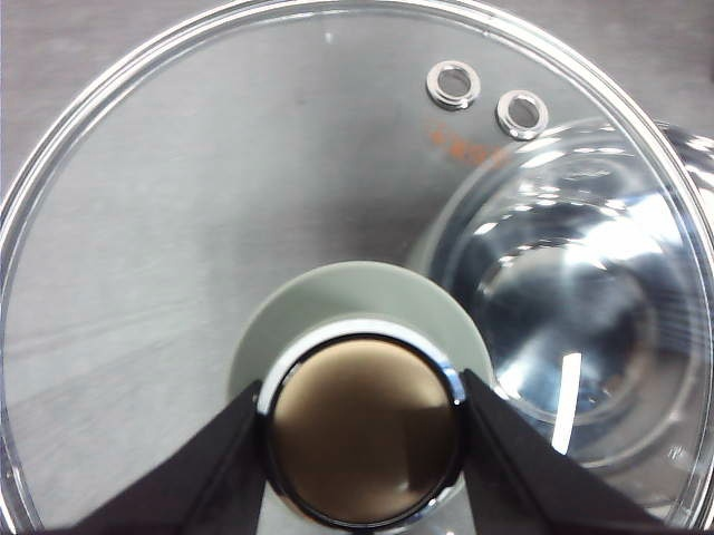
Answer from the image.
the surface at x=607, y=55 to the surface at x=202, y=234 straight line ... 39.9 centimetres
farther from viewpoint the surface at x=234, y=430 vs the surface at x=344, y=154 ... the surface at x=344, y=154
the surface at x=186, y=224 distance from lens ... 43.3 centimetres
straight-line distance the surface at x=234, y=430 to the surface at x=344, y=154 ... 37.5 centimetres
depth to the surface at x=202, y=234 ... 43.2 centimetres
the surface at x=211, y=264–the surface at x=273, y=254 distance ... 5.3 centimetres
